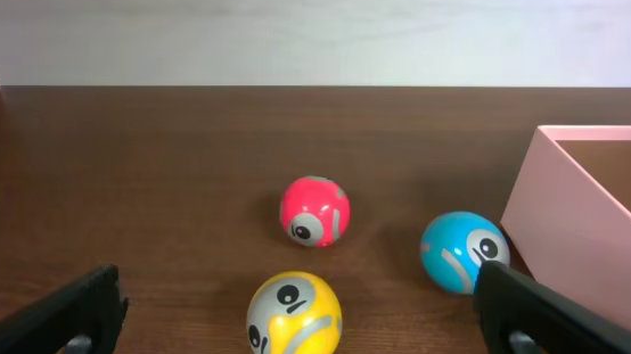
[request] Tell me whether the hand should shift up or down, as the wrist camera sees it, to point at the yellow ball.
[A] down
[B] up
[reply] A
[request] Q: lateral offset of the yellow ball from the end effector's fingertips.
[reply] 0.4 centimetres to the left
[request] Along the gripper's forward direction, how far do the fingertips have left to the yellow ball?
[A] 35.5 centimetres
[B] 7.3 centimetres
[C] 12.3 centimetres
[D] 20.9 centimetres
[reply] B
